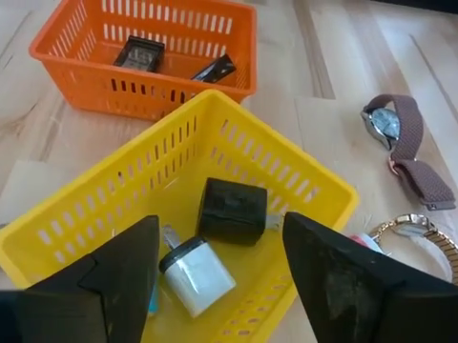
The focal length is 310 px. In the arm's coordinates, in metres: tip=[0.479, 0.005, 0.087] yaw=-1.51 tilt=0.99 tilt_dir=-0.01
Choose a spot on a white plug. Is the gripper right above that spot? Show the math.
White plug: at (197, 276)
Going straight down, the gripper lands at: (203, 282)
Offset right in the image ≈ -0.004 m
Offset up in the image ≈ 0.003 m
Image right, in the arm's axes = (cos(yaw), sin(yaw)) = (cos(-1.51), sin(-1.51)) = (0.061, -0.998)
Image up, in the arm's axes = (-sin(yaw), cos(yaw)) = (0.998, 0.061)
Move = offset right * image right + offset up * image up = -0.004 * (0.061, -0.998) + 0.003 * (0.998, 0.061) = (0.003, 0.004) m
Target = tip + move = (0.479, 0.005) + (0.003, 0.004) = (0.482, 0.009) m
Distance to move = sqrt(0.003^2 + 0.004^2) = 0.005 m
Lined up (within 0.02 m)? 0.005 < 0.02, so yes
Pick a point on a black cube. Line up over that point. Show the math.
Black cube: at (232, 210)
Going straight down, the gripper lands at: (203, 282)
Offset right in the image ≈ 0.017 m
Offset up in the image ≈ 0.041 m
Image right, in the arm's axes = (cos(yaw), sin(yaw)) = (cos(-1.51), sin(-1.51)) = (0.061, -0.998)
Image up, in the arm's axes = (-sin(yaw), cos(yaw)) = (0.998, 0.061)
Move = offset right * image right + offset up * image up = 0.017 * (0.061, -0.998) + 0.041 * (0.998, 0.061) = (0.042, -0.014) m
Target = tip + move = (0.479, 0.005) + (0.042, -0.014) = (0.521, -0.009) m
Distance to move = sqrt(0.042^2 + (-0.014)^2) = 0.044 m
Already lined up (within 0.02 m)? 0.044 >= 0.02, so no
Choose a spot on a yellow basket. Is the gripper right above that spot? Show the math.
Yellow basket: at (300, 171)
Going straight down, the gripper lands at: (203, 282)
Offset right in the image ≈ 0.056 m
Offset up in the image ≈ 0.062 m
Image right, in the arm's axes = (cos(yaw), sin(yaw)) = (cos(-1.51), sin(-1.51)) = (0.061, -0.998)
Image up, in the arm's axes = (-sin(yaw), cos(yaw)) = (0.998, 0.061)
Move = offset right * image right + offset up * image up = 0.056 * (0.061, -0.998) + 0.062 * (0.998, 0.061) = (0.065, -0.052) m
Target = tip + move = (0.479, 0.005) + (0.065, -0.052) = (0.544, -0.047) m
Distance to move = sqrt(0.065^2 + (-0.052)^2) = 0.083 m
Lined up (within 0.02 m)? 0.083 >= 0.02, so no
